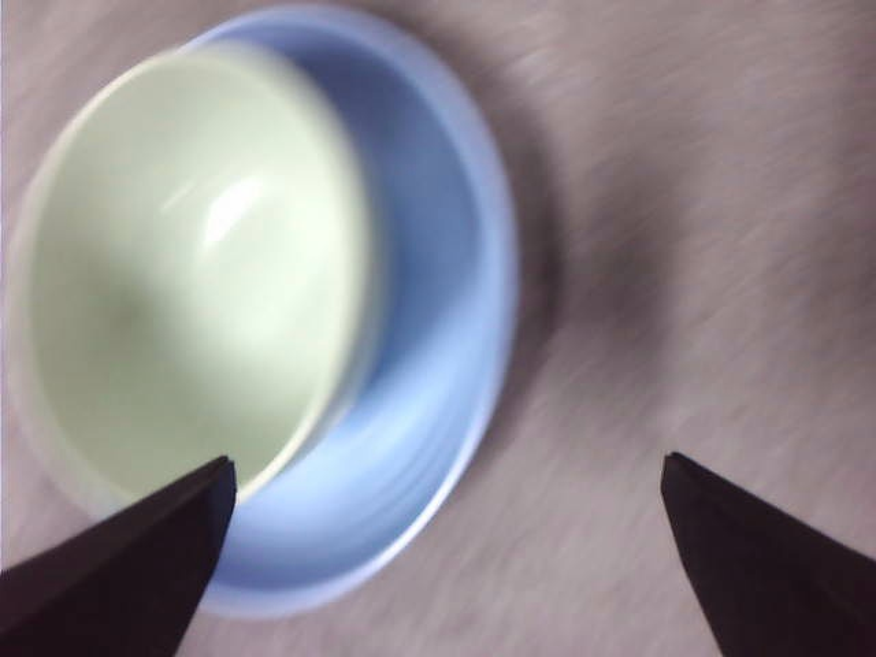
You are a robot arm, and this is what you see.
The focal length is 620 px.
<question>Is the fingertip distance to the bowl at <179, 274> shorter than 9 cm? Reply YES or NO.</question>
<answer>NO</answer>
